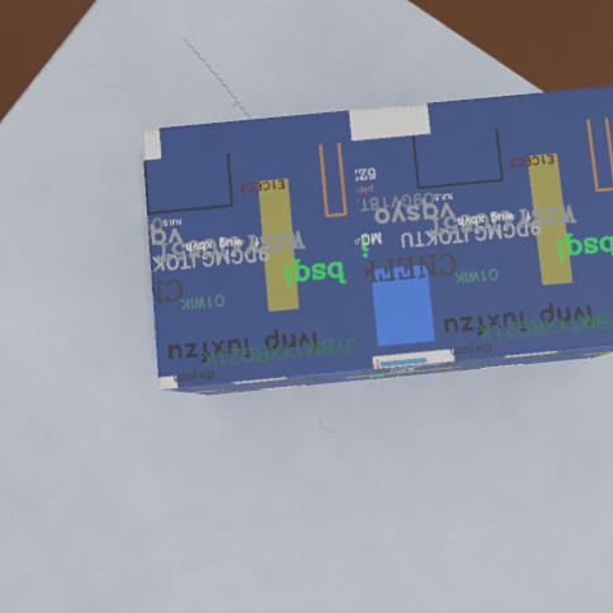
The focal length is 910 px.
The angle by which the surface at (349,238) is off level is 0 degrees.
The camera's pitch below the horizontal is 82 degrees.
